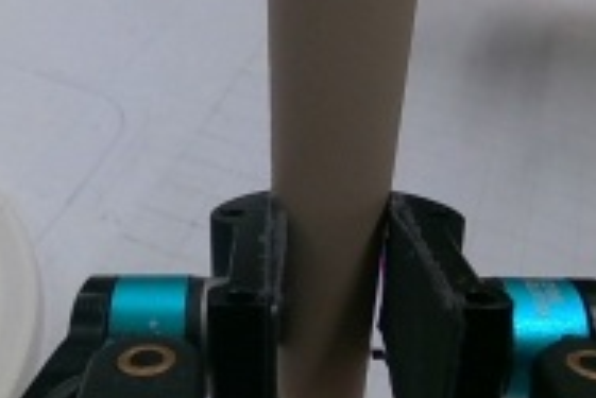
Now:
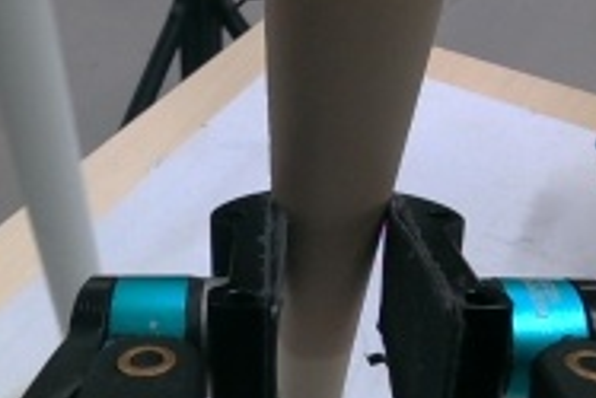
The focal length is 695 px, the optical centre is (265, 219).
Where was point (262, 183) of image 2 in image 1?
out of view
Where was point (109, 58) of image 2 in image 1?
out of view
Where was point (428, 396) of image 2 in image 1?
on the gripper
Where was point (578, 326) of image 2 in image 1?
on the gripper
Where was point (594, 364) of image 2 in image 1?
on the gripper
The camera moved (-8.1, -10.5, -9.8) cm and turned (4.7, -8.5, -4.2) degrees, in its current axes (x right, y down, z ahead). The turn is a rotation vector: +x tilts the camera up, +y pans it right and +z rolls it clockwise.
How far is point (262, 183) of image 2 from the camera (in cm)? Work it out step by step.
In image 1: out of view, so can't triangulate
Depth ≈ 57.7 cm
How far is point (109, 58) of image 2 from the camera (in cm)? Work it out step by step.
In image 1: out of view, so can't triangulate
Depth ≈ 189.9 cm
